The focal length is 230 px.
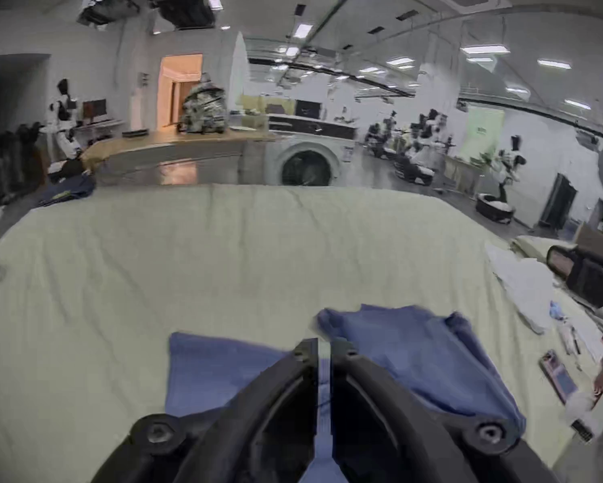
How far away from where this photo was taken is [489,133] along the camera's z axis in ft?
11.072

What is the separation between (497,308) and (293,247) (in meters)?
0.527

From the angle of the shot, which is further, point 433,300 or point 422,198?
point 422,198

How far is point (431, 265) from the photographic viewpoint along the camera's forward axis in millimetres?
534

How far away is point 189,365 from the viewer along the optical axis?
259 mm

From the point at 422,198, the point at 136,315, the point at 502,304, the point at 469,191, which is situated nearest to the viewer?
the point at 136,315

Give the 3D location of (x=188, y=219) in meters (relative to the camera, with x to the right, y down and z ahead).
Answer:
(-0.312, -0.059, 0.585)

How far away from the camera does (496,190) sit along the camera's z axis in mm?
3241

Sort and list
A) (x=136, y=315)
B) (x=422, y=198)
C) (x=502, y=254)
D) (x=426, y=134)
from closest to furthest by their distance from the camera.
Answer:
(x=136, y=315)
(x=502, y=254)
(x=422, y=198)
(x=426, y=134)

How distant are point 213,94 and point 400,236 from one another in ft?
3.726

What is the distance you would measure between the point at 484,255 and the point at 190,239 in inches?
35.09

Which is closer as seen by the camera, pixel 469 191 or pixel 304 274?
pixel 304 274

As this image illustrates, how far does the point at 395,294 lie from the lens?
17.04 inches

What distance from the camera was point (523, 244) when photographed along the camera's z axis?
3.861 ft

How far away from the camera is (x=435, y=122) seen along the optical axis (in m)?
3.498

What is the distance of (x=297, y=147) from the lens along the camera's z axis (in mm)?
1352

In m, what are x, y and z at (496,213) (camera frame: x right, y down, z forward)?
(3.216, -0.467, 2.870)

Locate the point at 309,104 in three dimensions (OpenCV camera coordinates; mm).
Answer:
(207, -4651, 6935)

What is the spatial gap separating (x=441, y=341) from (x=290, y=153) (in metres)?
1.317

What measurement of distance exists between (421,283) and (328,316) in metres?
0.255

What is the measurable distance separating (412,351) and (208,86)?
136.8 cm

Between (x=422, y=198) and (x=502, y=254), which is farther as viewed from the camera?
(x=422, y=198)

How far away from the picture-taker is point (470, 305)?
0.411 m
